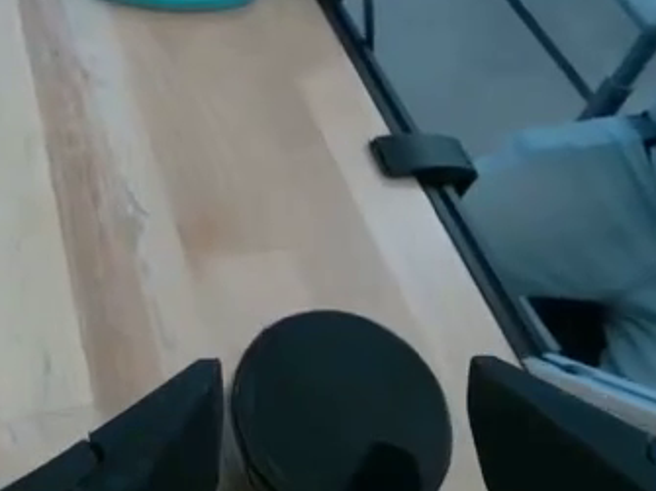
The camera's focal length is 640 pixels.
[INFO] the spot at pixel (510, 49) depth (from camera): 2.18 m.
[INFO] the spot at pixel (75, 392) depth (from camera): 0.21 m.
[INFO] the spot at pixel (333, 206) depth (from camera): 0.31 m.
[INFO] the spot at pixel (553, 169) depth (from camera): 0.73 m.
[INFO] the spot at pixel (288, 59) depth (from camera): 0.37 m.
[INFO] the spot at pixel (365, 267) depth (from camera): 0.30 m.
[INFO] estimated 3D distance, the spot at pixel (510, 49) to the spot at pixel (93, 263): 2.16 m.
[INFO] depth of the spot at pixel (93, 263): 0.25 m.
